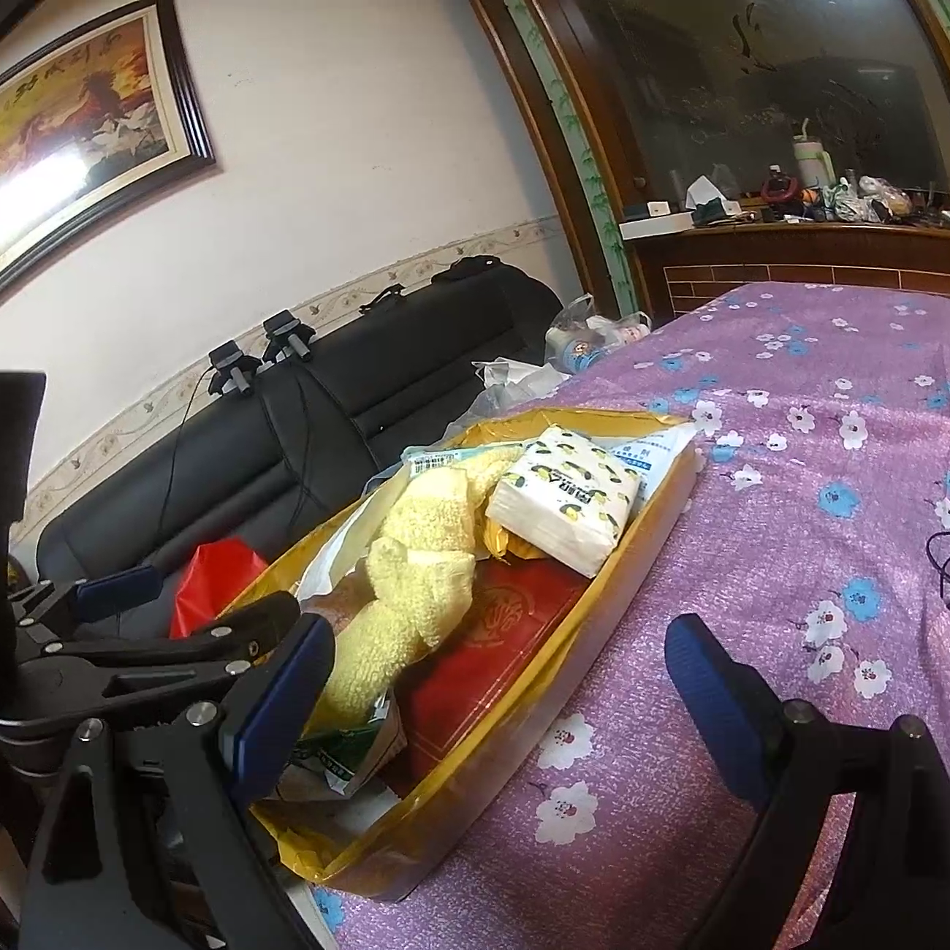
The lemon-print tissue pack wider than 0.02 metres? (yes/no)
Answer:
Yes
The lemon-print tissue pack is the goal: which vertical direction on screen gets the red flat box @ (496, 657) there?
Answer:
up
